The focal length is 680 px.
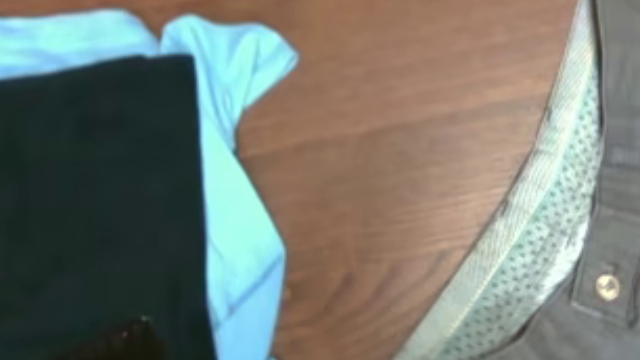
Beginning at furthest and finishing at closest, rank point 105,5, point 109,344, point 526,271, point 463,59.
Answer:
1. point 105,5
2. point 463,59
3. point 526,271
4. point 109,344

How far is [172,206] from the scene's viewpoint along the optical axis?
447 millimetres

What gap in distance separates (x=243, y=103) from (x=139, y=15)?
0.105 m

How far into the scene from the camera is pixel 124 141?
1.496ft

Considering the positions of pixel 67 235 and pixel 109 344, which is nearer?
pixel 109 344

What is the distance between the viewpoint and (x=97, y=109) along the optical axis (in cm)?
46.2

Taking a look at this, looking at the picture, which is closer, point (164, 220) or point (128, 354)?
point (128, 354)

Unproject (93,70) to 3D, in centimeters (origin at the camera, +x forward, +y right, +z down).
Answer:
(46.8, -14.2, -7.2)

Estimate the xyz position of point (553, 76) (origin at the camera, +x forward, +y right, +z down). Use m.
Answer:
(0.443, 0.159, -0.070)

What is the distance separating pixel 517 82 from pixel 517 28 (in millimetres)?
40

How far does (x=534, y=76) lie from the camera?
446mm

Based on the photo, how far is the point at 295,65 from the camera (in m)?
0.480

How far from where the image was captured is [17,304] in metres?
0.461

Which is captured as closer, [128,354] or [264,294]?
[128,354]

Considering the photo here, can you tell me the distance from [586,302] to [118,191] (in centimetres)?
30.1

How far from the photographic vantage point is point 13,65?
49.8 cm

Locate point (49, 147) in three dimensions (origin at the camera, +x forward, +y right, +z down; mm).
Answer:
(469, -166, -22)

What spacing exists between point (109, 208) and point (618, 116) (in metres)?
0.331

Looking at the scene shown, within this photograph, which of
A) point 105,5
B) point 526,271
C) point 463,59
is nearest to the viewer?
point 526,271

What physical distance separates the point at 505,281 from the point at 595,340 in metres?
0.067

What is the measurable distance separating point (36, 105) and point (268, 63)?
0.147 meters

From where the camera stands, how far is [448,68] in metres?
0.459

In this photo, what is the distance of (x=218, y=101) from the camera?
0.463 m
